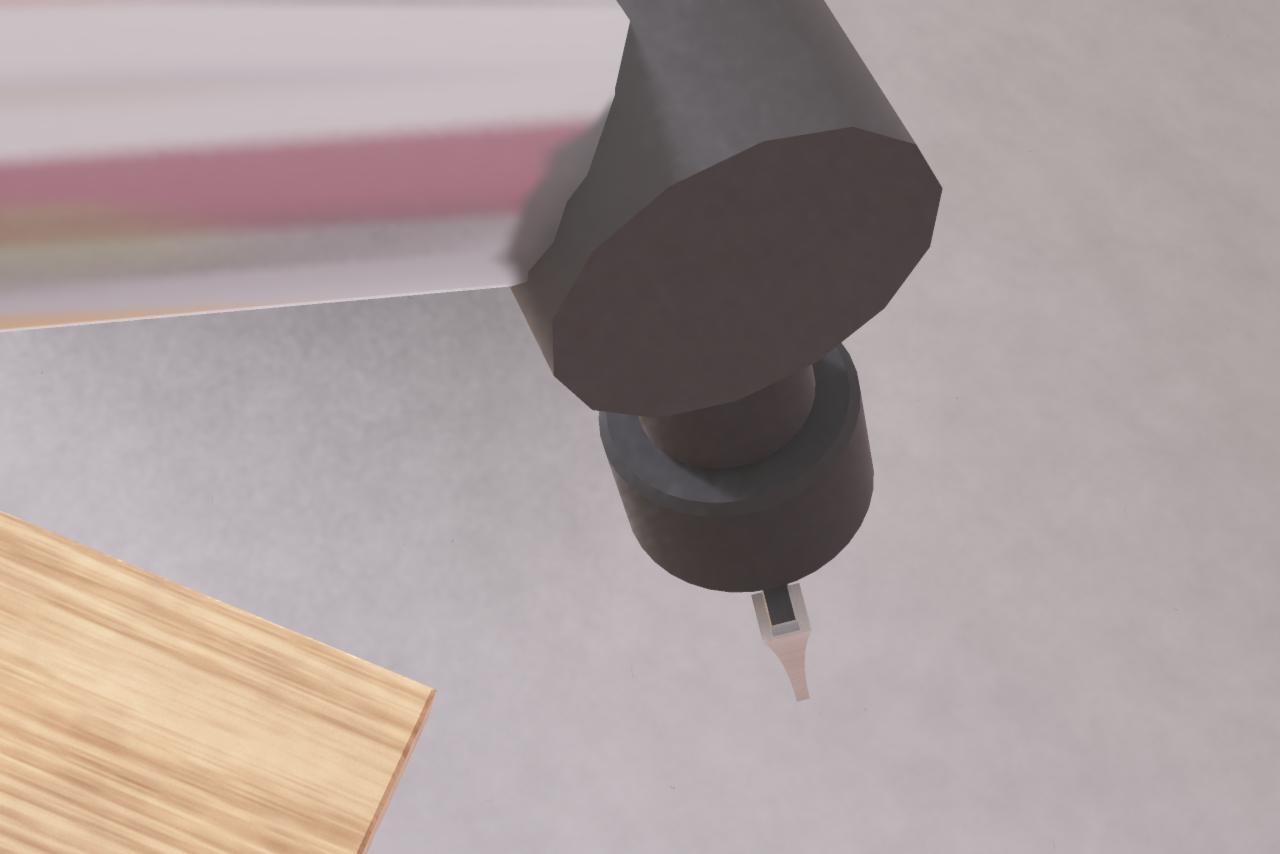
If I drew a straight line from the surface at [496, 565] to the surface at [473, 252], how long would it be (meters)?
Best guess: 1.42 metres.
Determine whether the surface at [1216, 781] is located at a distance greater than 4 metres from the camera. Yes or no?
no
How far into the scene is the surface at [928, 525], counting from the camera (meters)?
It's 2.03 metres away.
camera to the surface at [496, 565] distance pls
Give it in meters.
About 1.89 metres from the camera.
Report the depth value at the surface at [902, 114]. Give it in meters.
2.37 metres, roughly.
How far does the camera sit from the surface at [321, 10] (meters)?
The depth is 0.46 metres.
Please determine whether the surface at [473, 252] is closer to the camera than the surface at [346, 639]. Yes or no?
yes
